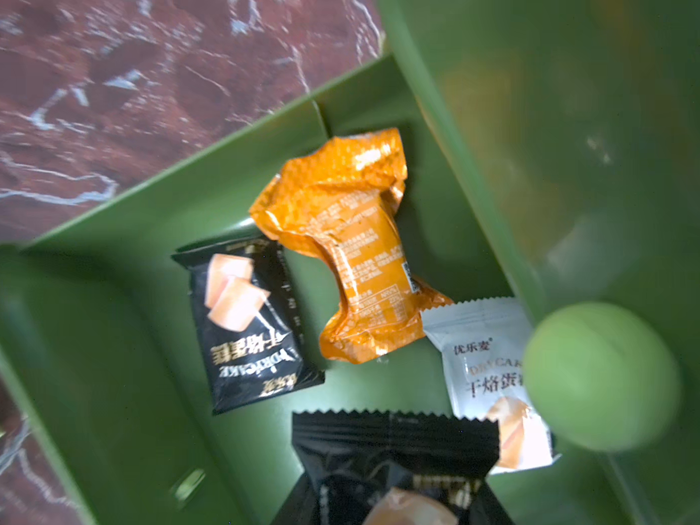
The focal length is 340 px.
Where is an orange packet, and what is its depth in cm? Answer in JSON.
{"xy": [325, 206], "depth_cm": 14.4}
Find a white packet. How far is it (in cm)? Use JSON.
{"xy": [479, 332], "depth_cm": 14.4}
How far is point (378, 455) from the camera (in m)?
0.07
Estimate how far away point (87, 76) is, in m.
0.16
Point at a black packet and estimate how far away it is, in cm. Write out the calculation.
Position in the image: (254, 361)
Endpoints: (197, 331), (296, 302)
Span in pixels = sqrt((296 - 197)**2 + (331 - 302)**2) = 103 px
Actual span ~ 4.6 cm
Depth = focal length * actual span / span in pixels = 340 * 4.6 / 103 = 15.2 cm
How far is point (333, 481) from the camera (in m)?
0.07
